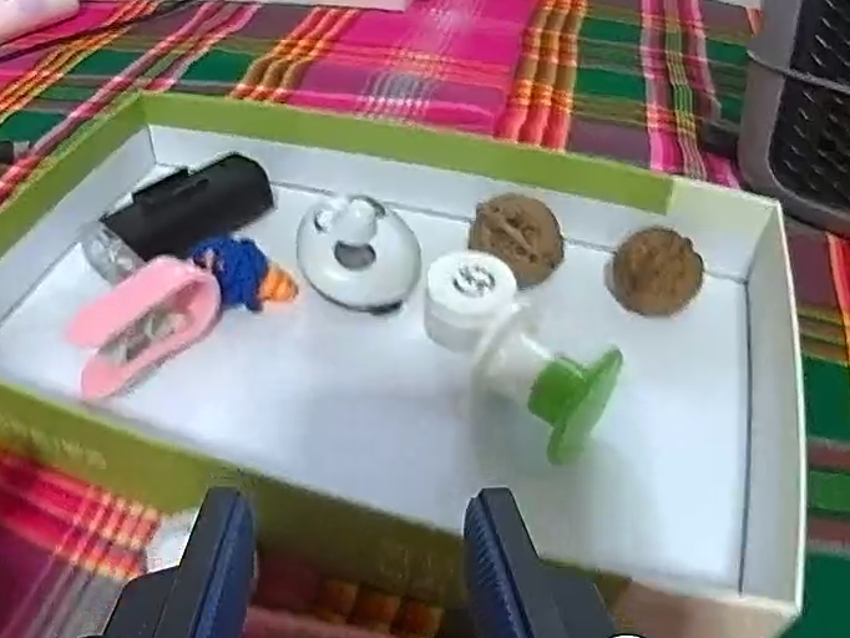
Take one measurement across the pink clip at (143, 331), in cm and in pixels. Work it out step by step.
True size ≈ 2.6 cm
Edges: (115, 287), (163, 361)
Size in the image = √((163 - 115)² + (361 - 287)²) = 88 px
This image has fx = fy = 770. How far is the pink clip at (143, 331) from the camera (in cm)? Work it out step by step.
Distance from the camera = focal length · true size / size in the image = 770 · 2.6 / 88 = 22.8 cm
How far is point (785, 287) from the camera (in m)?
0.19
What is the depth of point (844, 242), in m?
0.25
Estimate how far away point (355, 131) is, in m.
0.26
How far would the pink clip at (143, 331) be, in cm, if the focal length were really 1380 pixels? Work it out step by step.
Distance from the camera = focal length · true size / size in the image = 1380 · 2.6 / 88 = 40.8 cm
